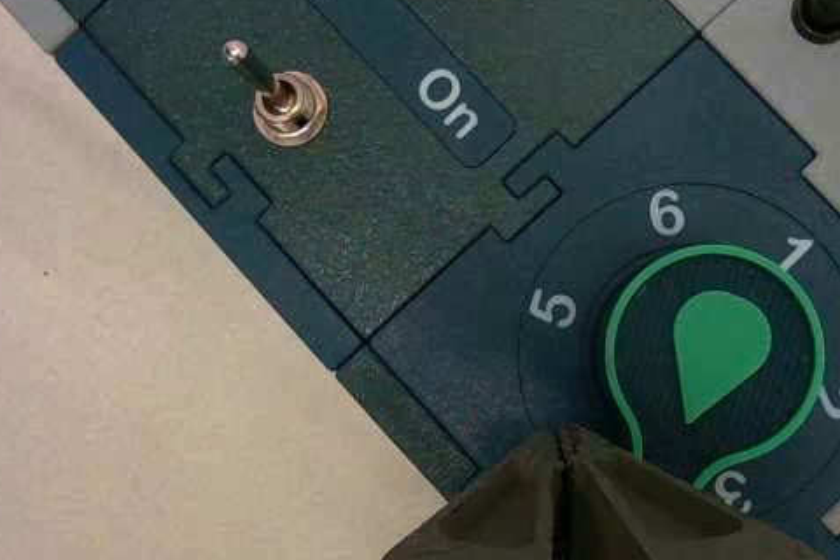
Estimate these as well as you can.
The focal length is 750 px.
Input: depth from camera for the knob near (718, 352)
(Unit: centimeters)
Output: 13.7
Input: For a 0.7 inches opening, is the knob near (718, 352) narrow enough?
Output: no
